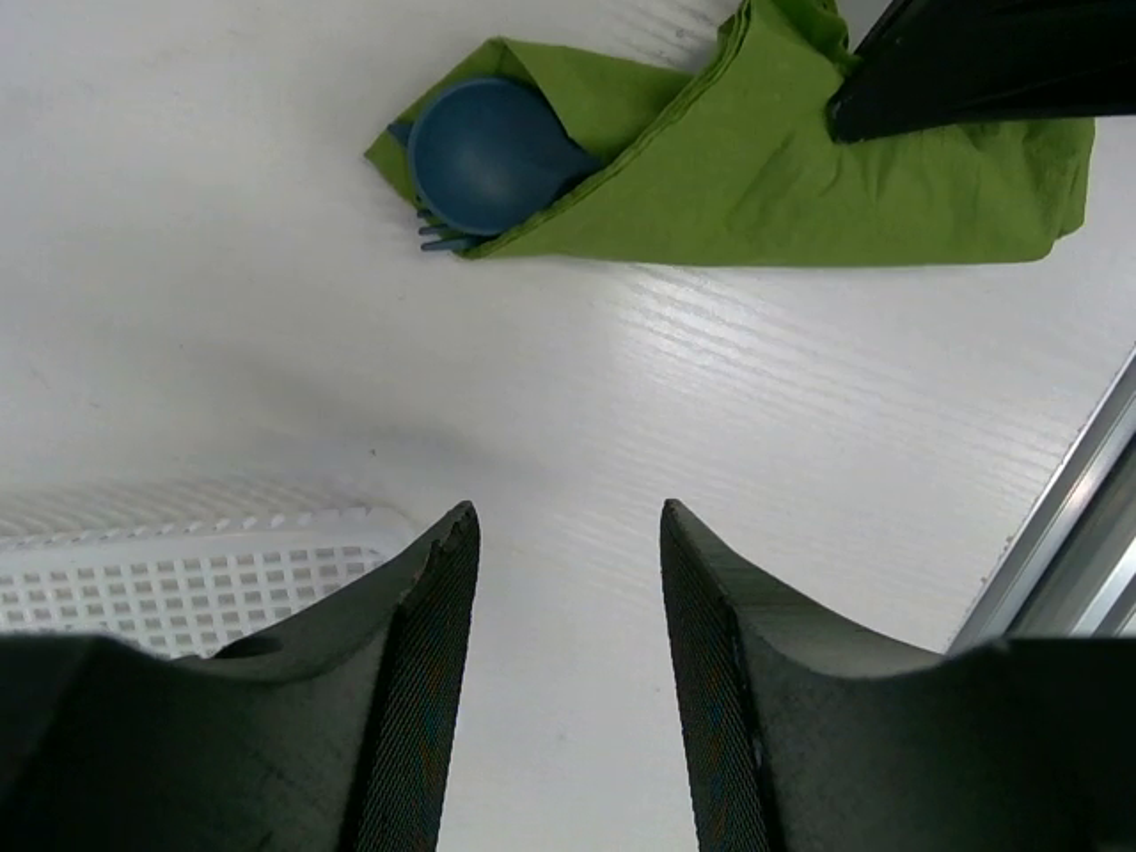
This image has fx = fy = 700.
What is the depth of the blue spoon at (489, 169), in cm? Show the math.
Real size ≈ 3.9 cm
Edges: (442, 92), (522, 222)
Size in the image = √((522 - 442)² + (222 - 92)²) = 153 px
Distance = focal length × real size / size in the image = 700 × 3.9 / 153 = 17.8 cm
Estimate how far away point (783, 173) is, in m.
0.181
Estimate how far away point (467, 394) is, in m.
0.237
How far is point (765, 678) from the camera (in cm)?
6.7
